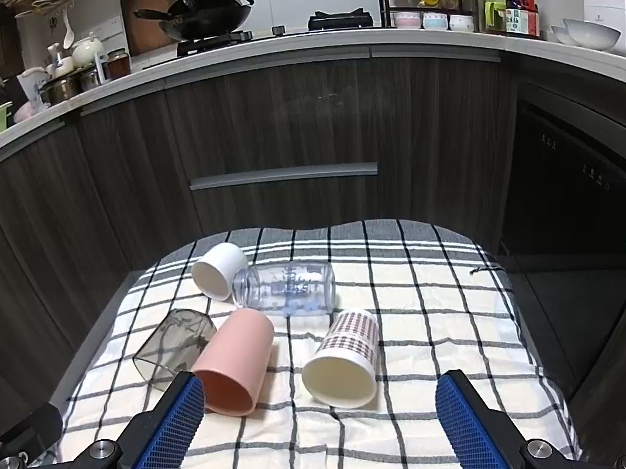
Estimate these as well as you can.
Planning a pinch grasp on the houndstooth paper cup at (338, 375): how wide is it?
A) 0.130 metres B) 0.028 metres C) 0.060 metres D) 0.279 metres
C
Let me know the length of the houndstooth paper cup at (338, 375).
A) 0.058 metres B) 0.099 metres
B
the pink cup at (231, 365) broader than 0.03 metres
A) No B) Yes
B
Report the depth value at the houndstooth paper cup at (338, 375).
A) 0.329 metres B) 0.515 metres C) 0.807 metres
A
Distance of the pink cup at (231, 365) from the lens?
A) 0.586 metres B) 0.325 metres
B
